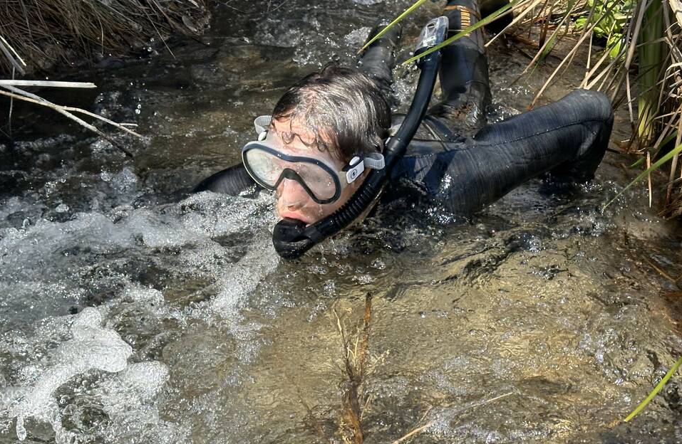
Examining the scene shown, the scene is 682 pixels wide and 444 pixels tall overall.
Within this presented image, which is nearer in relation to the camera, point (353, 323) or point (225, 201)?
point (353, 323)

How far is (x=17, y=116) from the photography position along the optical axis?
3644 millimetres

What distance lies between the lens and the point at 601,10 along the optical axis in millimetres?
3753

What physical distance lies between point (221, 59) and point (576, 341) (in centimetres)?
248

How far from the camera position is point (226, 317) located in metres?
2.63

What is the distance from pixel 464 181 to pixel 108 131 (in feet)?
5.40

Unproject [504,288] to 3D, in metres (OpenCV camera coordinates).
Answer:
(0.55, 0.22, 2.72)

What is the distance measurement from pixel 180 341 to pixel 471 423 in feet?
3.01

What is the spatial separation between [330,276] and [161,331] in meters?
0.60

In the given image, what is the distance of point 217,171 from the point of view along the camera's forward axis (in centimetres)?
344

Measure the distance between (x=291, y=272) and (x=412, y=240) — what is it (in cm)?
46

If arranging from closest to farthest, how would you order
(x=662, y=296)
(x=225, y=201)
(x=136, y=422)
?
1. (x=136, y=422)
2. (x=662, y=296)
3. (x=225, y=201)

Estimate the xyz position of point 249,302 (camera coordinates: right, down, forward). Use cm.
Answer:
(-30, 26, 270)

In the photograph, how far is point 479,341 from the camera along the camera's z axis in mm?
2489

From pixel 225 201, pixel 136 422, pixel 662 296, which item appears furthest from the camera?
pixel 225 201

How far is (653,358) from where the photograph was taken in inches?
94.3

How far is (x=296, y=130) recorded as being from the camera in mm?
2631

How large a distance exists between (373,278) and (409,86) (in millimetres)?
1561

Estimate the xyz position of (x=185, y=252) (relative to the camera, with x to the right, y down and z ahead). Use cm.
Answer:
(-55, 11, 294)

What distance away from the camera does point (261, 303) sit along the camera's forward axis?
270cm

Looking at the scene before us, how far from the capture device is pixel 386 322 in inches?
102

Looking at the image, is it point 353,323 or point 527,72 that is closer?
point 353,323

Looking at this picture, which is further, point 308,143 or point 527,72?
point 527,72
